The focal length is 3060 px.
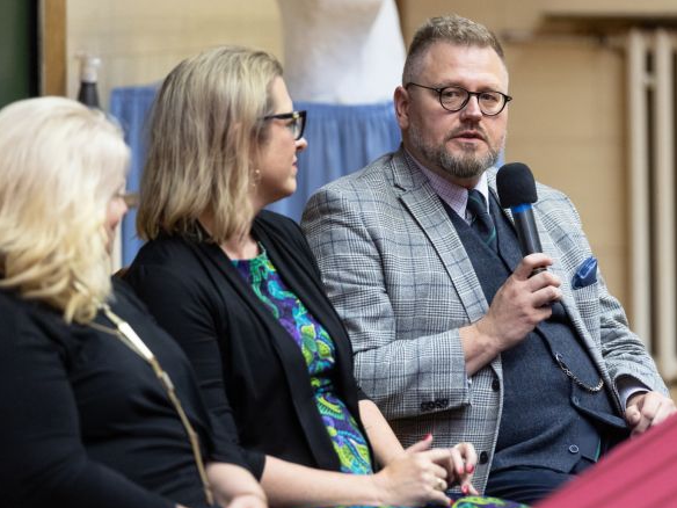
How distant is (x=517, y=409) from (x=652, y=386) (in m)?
0.36

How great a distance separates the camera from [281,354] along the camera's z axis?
440 centimetres

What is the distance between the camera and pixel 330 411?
15.4 feet

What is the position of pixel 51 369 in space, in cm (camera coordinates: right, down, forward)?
(-33, 13, 348)

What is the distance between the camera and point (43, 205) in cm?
362

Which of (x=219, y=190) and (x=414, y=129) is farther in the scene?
(x=414, y=129)

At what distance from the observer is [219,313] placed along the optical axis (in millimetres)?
4360

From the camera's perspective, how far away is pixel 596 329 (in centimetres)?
565

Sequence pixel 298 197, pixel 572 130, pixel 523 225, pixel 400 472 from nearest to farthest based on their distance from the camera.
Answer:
pixel 400 472, pixel 523 225, pixel 298 197, pixel 572 130

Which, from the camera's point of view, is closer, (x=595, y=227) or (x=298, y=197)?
(x=298, y=197)

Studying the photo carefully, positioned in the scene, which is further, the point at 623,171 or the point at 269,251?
the point at 623,171

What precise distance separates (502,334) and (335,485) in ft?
2.79

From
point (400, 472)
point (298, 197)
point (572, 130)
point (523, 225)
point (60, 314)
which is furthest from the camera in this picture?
point (572, 130)

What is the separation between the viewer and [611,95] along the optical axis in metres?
11.6

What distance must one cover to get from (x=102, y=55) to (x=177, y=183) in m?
4.28

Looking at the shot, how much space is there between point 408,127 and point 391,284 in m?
0.49

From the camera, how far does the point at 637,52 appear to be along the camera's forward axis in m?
11.4

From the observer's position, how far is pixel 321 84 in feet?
27.5

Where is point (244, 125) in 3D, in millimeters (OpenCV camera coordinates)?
(-139, -189, 4515)

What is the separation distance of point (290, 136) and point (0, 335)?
126cm

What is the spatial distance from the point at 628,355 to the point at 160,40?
435 centimetres

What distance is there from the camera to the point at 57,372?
11.4ft

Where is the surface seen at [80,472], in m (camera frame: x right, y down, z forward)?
(-0.29, 0.25, 3.44)
